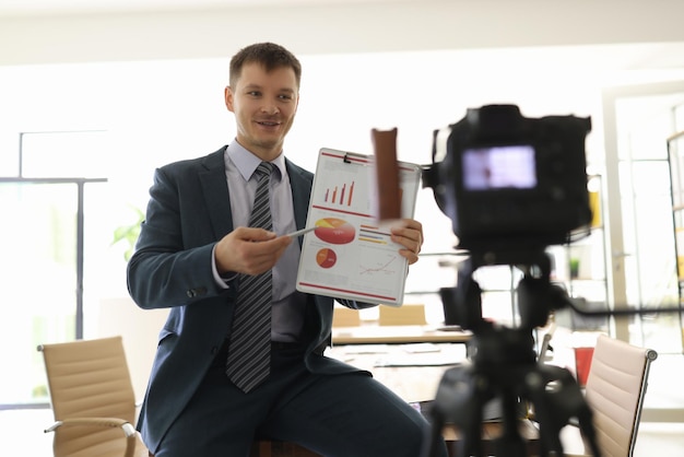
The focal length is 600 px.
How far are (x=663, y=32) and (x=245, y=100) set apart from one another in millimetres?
4214

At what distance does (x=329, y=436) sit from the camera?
132 centimetres

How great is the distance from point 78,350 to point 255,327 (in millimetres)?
1781

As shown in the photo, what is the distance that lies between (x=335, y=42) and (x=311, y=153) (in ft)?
12.9

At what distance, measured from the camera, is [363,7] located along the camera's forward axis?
4641 mm

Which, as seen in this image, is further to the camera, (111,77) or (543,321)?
(111,77)

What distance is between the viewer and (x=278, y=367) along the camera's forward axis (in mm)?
1401

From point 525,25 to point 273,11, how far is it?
6.35 feet

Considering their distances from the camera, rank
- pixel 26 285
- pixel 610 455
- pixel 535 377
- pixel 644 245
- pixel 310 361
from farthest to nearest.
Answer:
pixel 26 285 > pixel 644 245 > pixel 610 455 > pixel 310 361 > pixel 535 377

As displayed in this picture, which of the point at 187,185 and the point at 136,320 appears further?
the point at 136,320

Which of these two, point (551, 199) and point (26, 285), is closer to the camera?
point (551, 199)

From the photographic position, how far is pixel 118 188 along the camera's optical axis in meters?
6.85

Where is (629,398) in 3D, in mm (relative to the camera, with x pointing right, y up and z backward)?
(897, -529, -1874)

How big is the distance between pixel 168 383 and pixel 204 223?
37cm

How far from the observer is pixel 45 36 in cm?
473

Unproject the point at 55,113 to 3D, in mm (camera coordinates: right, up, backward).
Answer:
(-2956, 1188, -6203)

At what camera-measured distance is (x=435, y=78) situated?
5523mm

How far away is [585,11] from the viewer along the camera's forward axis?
4.60 metres

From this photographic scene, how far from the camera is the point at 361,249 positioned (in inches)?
54.7

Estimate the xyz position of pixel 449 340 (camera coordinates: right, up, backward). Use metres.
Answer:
(0.64, -0.67, -3.59)

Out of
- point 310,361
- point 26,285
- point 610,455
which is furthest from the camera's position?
point 26,285

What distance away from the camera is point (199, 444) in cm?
125

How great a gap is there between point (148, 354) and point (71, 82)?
240cm
